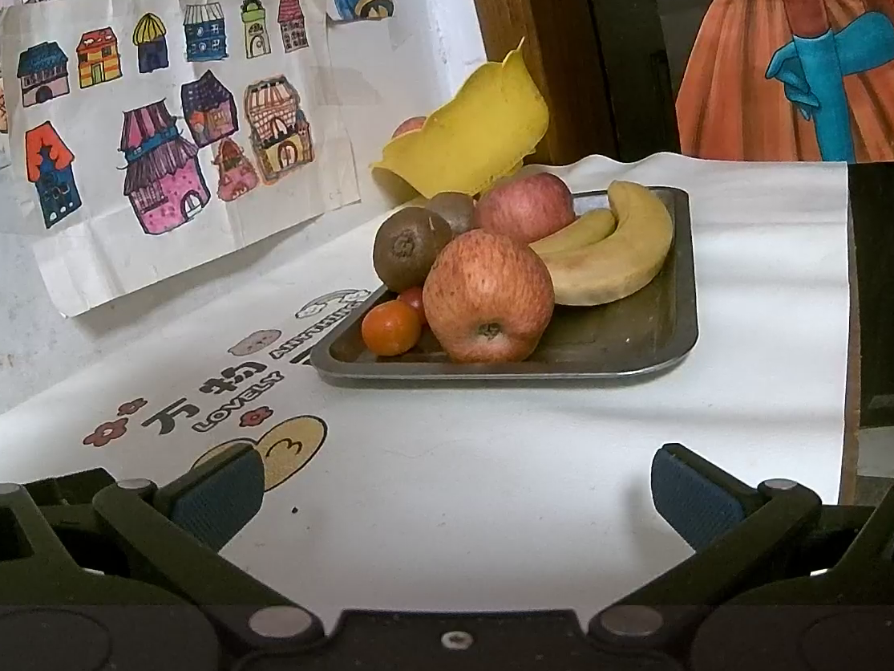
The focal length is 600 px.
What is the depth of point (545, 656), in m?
0.05
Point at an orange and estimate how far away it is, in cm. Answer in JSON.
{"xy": [391, 330], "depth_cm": 33.0}
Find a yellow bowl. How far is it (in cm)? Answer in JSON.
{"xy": [475, 137], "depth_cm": 57.7}
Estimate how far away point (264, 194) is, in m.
0.56
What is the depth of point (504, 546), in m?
0.19
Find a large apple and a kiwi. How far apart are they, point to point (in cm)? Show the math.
Large apple: at (489, 298), depth ≈ 27.1 cm
Kiwi: at (411, 250), depth ≈ 36.6 cm
Offset across the image ≈ 5.2 cm
Depth offset = 36.6 - 27.1 = 9.5 cm
Distance = √(offset across the image² + depth offset²) = √(5.2² + 9.5²) = 10.8 cm
